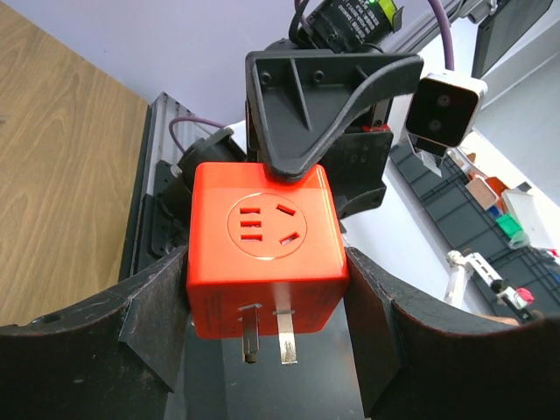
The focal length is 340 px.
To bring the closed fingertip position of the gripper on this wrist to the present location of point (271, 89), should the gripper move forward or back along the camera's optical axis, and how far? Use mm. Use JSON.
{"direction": "forward", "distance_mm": 27}

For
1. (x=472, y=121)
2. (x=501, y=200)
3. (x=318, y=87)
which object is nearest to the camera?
(x=318, y=87)

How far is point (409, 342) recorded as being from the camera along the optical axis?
7.0 centimetres

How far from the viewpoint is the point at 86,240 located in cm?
38.2

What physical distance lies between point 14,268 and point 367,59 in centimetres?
34.2

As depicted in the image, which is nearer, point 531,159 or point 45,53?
point 45,53

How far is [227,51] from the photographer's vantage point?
668 millimetres

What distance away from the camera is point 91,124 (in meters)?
0.501

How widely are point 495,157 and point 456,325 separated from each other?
2.349 m

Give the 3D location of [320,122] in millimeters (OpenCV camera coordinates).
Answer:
(18, -43, 162)

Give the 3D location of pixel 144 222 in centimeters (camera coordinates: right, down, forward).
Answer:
(-18.4, 1.0, 45.6)

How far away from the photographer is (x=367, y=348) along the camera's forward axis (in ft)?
0.342

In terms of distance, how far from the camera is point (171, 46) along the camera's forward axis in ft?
2.095

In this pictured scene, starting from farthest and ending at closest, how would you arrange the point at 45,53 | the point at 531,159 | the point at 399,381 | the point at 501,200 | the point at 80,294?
1. the point at 531,159
2. the point at 501,200
3. the point at 45,53
4. the point at 80,294
5. the point at 399,381

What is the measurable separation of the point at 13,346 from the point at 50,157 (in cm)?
44.6

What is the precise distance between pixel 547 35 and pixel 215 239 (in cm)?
250.6

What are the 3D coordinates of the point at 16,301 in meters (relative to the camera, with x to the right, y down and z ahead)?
(-0.231, 0.075, 0.294)

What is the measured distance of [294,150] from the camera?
0.481 feet

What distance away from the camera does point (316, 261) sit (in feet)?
0.421

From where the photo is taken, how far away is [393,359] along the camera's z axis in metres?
0.080

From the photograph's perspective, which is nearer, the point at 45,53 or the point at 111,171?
the point at 111,171

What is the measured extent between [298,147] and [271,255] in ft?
0.165

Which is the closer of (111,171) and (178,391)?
(178,391)

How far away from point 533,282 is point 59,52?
1.936 meters

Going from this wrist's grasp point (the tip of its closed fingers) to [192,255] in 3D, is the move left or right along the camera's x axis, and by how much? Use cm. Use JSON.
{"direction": "left", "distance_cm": 2.7}

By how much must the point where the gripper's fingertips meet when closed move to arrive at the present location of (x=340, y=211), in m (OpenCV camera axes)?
(0.046, -0.019, 0.086)

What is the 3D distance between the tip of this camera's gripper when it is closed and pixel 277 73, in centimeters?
9.3
